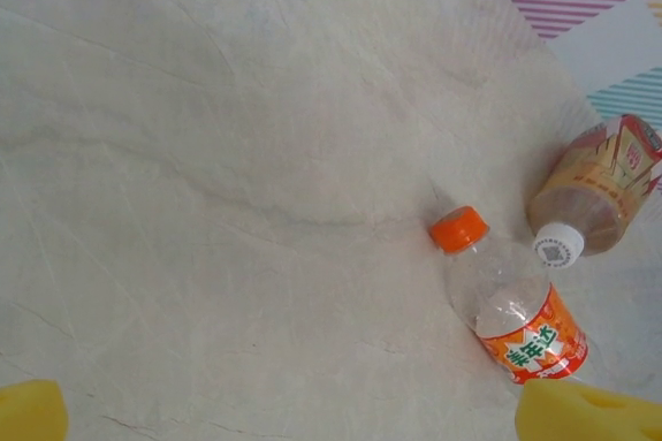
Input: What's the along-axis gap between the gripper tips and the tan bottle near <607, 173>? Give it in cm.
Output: 26.9 centimeters
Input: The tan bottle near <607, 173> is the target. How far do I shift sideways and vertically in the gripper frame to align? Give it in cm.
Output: 25.2 centimeters right, then 4.0 centimeters down
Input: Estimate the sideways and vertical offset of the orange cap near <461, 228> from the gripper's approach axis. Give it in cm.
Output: 10.5 centimeters right, then 4.5 centimeters down
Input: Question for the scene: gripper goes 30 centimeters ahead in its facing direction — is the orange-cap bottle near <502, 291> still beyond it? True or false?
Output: false
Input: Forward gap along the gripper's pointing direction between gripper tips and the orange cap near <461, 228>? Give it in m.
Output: 0.179 meters
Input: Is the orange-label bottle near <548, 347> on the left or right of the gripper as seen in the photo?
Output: right
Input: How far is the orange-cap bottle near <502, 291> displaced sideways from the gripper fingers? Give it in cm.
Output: 13.0 centimeters right
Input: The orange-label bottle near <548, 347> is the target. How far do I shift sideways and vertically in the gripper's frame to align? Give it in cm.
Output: 15.3 centimeters right, then 10.3 centimeters down
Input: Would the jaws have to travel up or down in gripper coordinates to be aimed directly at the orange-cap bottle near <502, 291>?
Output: down
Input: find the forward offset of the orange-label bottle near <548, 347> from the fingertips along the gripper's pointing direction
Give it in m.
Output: 0.139 meters
